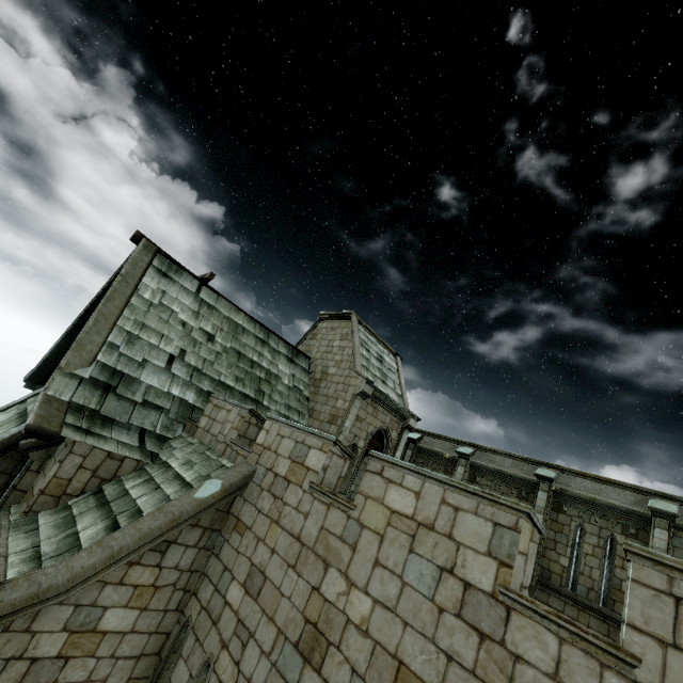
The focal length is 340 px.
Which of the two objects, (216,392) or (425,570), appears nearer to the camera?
(425,570)

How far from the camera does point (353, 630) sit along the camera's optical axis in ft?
14.1

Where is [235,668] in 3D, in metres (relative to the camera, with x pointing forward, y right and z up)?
(5.05, -1.57, -4.84)

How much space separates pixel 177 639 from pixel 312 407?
9539 millimetres

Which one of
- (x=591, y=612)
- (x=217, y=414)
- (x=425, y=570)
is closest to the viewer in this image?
(x=425, y=570)

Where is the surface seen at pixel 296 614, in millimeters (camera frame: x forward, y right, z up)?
(4895, -650, -3908)

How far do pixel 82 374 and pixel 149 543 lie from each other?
502cm

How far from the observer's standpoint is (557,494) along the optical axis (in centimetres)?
1445

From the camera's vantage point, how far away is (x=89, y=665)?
541 cm

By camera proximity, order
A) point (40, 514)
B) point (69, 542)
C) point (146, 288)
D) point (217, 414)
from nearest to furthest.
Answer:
point (69, 542) → point (40, 514) → point (217, 414) → point (146, 288)

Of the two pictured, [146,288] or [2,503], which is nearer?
[2,503]

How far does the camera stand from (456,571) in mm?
3928

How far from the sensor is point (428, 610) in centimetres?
390

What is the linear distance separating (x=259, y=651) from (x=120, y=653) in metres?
2.71

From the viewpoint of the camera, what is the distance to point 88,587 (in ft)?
17.6

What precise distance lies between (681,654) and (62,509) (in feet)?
31.6

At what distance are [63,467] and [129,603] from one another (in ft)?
10.8

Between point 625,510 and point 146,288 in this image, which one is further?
point 625,510

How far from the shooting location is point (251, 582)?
18.6 feet

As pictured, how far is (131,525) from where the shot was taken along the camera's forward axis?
5965 mm

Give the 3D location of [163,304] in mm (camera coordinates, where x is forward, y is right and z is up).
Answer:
(11445, -5955, 1234)

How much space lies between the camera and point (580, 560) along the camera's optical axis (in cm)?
1306

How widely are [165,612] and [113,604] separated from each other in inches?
38.4
